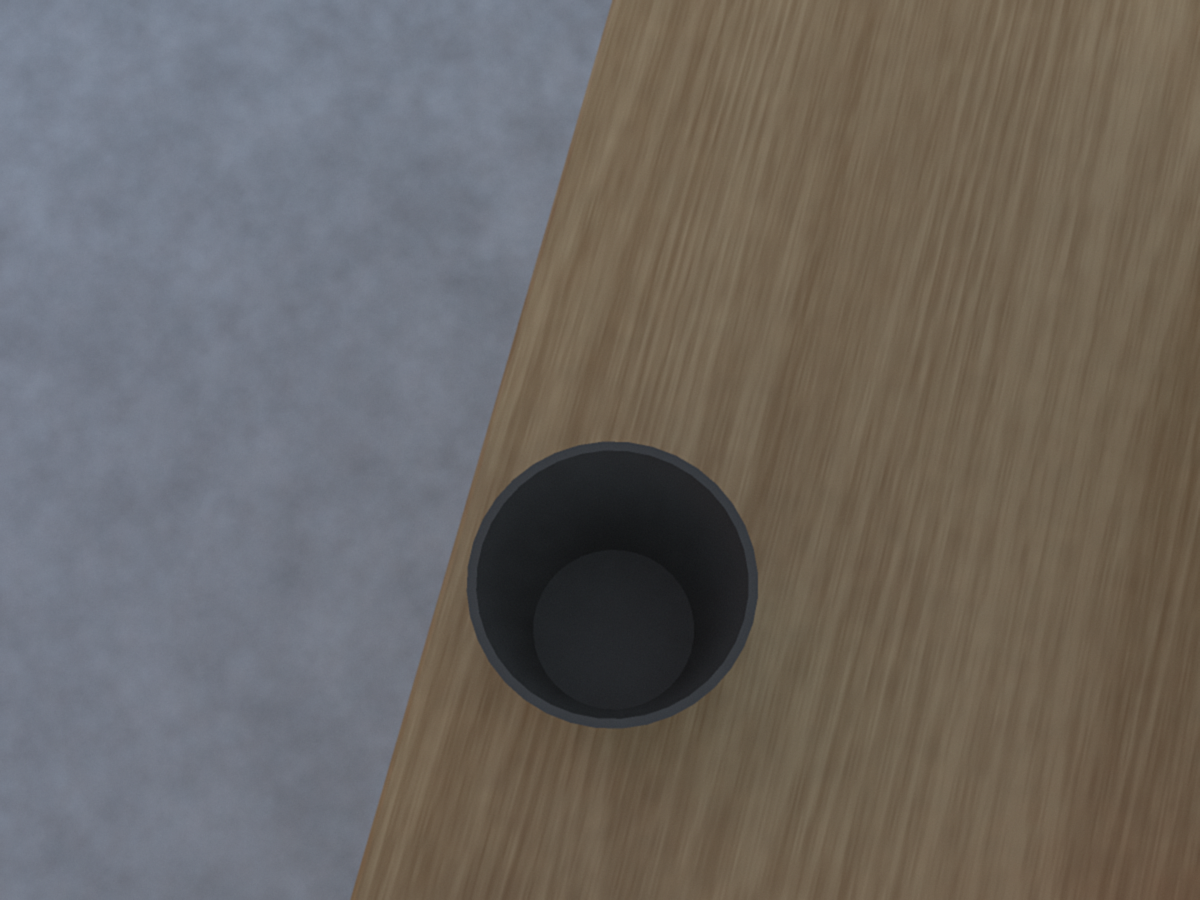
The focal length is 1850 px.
Between the cup at 612,585 and pixel 479,430, the one lying at greater depth is pixel 479,430.
In this image, the depth of pixel 381,214 is roughly 1523 mm.
The actual distance between the cup at 612,585 and pixel 479,430 is close to 811 mm.
Depth comparison of pixel 699,522 and pixel 296,845: the farther is pixel 296,845.
From the camera, pixel 68,542 is more distant than pixel 671,675 by 791 mm.
From where the picture was taken, pixel 648,557 is about 675 mm away.
A string stretched from pixel 381,214 to pixel 699,522 would measure 958 mm.
